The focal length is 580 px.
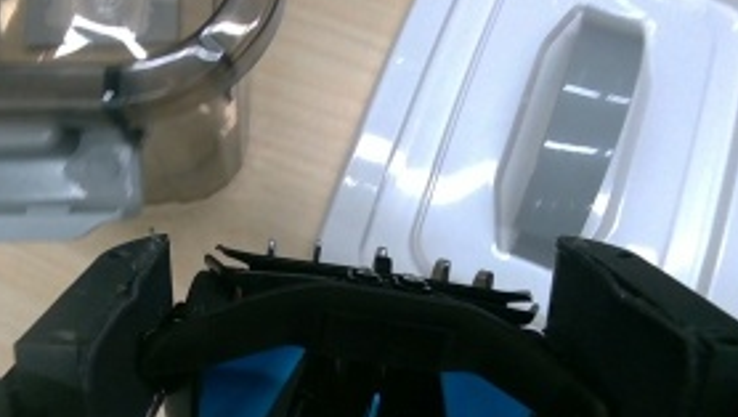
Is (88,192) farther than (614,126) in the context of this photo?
No

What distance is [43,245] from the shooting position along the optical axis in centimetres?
22.5

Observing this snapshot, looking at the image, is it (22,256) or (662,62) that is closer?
(22,256)

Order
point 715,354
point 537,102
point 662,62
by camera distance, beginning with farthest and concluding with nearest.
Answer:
point 662,62 → point 537,102 → point 715,354

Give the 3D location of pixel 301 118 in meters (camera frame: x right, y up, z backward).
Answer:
(-0.030, 0.040, -0.255)

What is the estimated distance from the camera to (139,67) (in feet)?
0.373

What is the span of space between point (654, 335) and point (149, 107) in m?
0.097

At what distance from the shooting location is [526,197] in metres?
0.227

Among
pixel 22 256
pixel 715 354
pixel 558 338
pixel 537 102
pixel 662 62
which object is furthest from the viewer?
pixel 662 62

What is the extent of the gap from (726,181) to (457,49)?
0.129 metres

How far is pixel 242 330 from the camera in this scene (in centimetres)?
7.6

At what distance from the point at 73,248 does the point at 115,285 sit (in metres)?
0.174

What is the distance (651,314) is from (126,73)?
0.101 metres

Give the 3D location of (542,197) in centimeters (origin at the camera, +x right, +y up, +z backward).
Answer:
(6.5, 0.4, -22.6)

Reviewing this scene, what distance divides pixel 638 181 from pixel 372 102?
120mm

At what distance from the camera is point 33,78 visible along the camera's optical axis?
11.0 cm

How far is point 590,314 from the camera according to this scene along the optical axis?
0.088 m

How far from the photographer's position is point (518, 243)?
23.8cm

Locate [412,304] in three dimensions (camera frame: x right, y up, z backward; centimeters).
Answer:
(0.6, -1.3, -7.6)

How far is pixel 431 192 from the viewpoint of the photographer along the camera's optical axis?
0.250 m

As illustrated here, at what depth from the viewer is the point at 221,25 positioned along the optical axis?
119 mm

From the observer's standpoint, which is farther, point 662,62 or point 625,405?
point 662,62

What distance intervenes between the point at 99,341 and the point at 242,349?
0.064 ft
